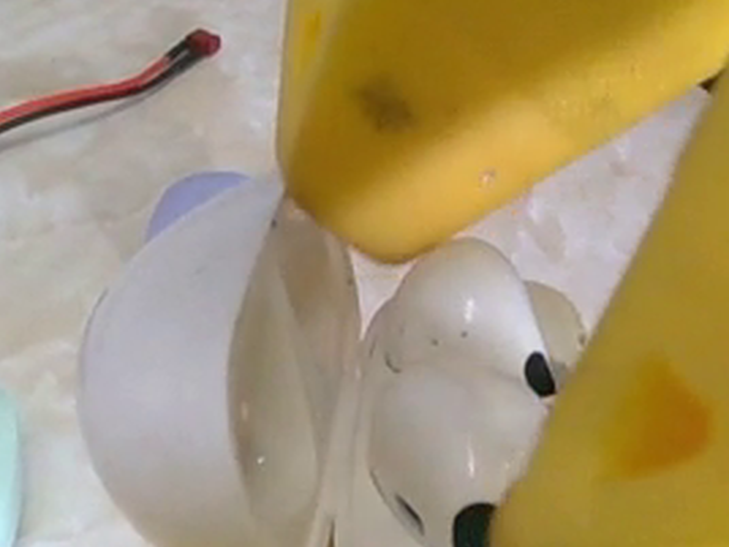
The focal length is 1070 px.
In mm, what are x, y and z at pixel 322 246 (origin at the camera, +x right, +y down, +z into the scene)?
(-3, -2, 90)

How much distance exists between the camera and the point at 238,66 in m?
0.49

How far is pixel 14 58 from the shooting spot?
0.48 metres

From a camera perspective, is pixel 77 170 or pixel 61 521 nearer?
pixel 61 521

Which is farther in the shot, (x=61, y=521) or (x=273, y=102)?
(x=273, y=102)

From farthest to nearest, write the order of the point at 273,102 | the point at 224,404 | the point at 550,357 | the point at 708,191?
1. the point at 273,102
2. the point at 550,357
3. the point at 224,404
4. the point at 708,191

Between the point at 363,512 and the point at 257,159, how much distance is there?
1.215 feet

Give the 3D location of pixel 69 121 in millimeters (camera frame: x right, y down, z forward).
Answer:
(-120, -63, 448)

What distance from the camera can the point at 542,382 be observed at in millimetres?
88

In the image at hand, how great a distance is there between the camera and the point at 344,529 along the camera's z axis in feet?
0.25

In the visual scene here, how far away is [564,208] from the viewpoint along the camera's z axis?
431mm

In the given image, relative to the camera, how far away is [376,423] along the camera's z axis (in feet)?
0.27

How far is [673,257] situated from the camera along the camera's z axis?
4.4 cm

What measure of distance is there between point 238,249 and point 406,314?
0.02m

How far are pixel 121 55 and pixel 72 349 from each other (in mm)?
189

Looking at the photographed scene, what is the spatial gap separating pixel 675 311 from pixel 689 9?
59mm

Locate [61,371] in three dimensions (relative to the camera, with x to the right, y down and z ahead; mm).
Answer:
(-92, 30, 342)

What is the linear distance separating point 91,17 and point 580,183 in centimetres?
24.6

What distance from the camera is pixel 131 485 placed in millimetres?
72

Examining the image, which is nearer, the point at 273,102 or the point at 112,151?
the point at 112,151

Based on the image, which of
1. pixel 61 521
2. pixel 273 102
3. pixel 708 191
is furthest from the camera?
pixel 273 102

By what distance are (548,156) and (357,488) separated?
0.119ft

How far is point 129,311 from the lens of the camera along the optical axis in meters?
0.08
